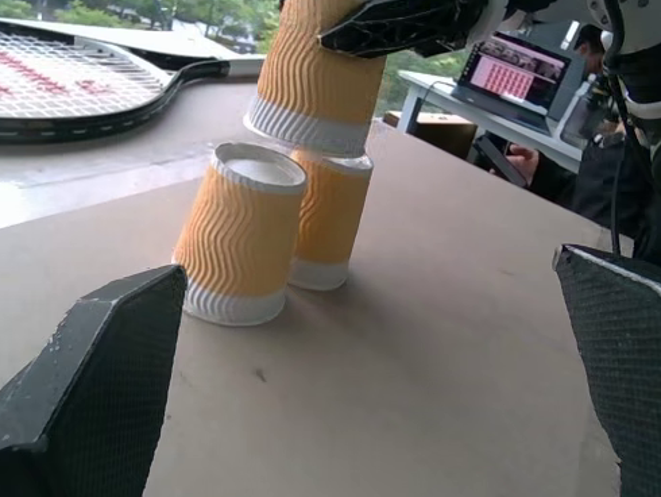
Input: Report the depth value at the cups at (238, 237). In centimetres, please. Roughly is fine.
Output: Around 27 cm
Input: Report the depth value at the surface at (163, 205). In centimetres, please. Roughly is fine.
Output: Around 38 cm
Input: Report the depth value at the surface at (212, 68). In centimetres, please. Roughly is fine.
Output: Around 68 cm
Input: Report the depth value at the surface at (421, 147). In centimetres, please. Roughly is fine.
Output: Around 78 cm
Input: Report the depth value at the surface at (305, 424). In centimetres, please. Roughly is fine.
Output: Around 25 cm
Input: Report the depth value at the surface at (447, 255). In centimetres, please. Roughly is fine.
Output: Around 47 cm
